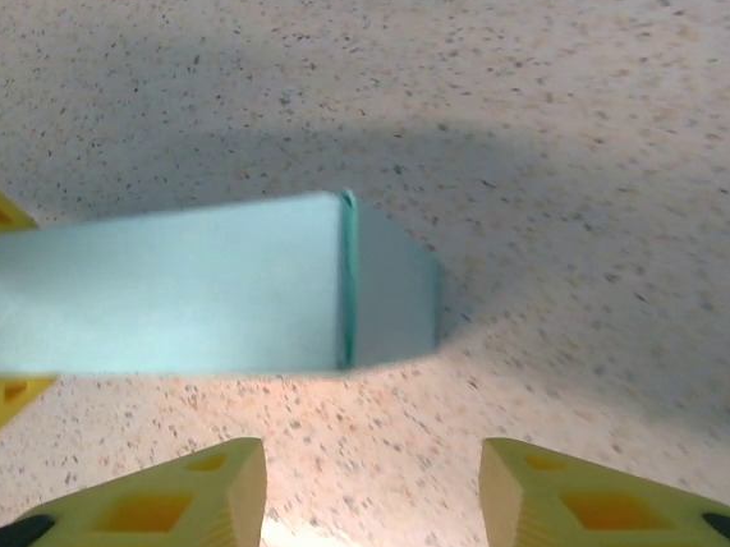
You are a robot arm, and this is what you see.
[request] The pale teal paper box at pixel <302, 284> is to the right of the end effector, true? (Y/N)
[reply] N.
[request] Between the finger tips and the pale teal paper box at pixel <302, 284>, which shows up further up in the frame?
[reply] The pale teal paper box at pixel <302, 284>.
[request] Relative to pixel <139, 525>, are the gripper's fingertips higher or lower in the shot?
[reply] Higher.
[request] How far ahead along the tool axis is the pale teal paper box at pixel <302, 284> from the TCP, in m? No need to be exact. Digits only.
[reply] 0.03
